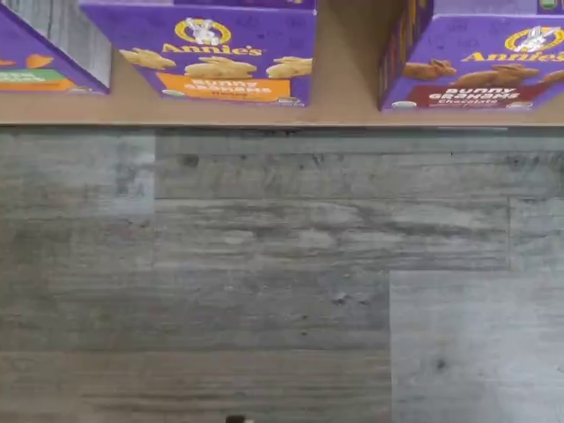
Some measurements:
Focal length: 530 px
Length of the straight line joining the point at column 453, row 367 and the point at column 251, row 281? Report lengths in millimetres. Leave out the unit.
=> 225
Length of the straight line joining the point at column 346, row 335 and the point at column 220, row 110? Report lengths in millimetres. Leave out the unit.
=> 259
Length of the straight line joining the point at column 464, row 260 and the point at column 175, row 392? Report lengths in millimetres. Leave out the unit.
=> 328
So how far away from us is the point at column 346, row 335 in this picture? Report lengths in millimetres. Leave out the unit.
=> 551
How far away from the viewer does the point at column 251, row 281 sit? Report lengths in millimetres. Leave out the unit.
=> 555
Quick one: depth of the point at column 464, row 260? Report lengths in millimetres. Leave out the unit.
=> 554
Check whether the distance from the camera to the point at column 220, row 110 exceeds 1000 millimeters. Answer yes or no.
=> no
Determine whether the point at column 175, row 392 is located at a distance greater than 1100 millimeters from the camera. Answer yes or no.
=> no
